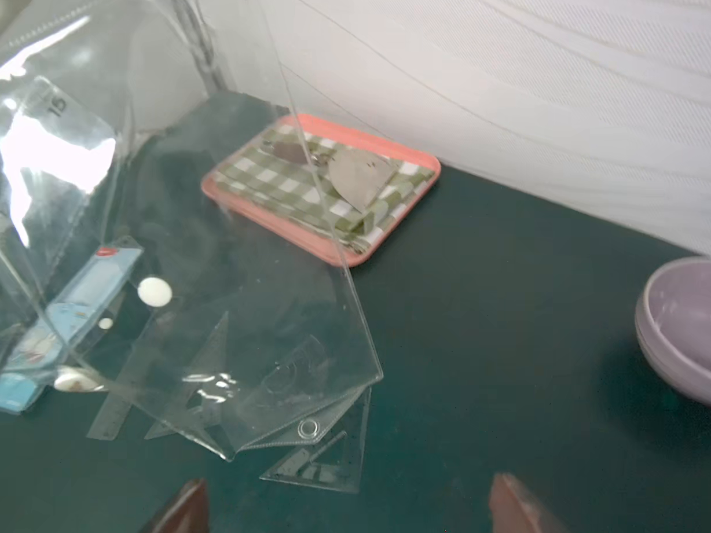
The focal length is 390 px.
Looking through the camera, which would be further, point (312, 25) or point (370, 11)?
point (312, 25)

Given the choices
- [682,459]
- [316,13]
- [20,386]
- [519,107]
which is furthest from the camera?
[316,13]

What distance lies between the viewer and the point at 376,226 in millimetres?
493

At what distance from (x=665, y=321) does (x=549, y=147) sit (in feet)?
0.753

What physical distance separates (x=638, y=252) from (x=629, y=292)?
59 mm

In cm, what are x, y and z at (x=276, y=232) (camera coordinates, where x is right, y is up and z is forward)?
(-10.6, 4.2, 52.0)

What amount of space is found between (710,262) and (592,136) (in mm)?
179

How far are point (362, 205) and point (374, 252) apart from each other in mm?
74

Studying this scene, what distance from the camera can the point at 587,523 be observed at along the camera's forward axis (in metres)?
0.284

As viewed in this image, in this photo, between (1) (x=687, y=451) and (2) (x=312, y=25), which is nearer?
(1) (x=687, y=451)

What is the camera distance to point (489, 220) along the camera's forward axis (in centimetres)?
49.6

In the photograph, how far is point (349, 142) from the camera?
0.628 m

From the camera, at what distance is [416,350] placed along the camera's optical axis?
0.389 m

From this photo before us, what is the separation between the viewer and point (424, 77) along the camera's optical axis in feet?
1.817

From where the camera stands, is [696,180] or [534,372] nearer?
[534,372]

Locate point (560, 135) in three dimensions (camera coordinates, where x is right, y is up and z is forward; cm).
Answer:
(24.1, 14.4, 47.3)

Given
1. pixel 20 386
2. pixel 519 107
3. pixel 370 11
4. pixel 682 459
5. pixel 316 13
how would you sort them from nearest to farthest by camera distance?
pixel 682 459, pixel 20 386, pixel 519 107, pixel 370 11, pixel 316 13

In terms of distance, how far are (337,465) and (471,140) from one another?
0.431 metres

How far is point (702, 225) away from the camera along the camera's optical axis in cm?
42.5

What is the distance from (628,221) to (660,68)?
0.515 feet

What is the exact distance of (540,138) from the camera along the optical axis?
0.490m

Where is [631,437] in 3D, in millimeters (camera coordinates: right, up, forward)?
(222, -129, 318)

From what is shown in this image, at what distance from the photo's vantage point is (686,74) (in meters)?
0.371
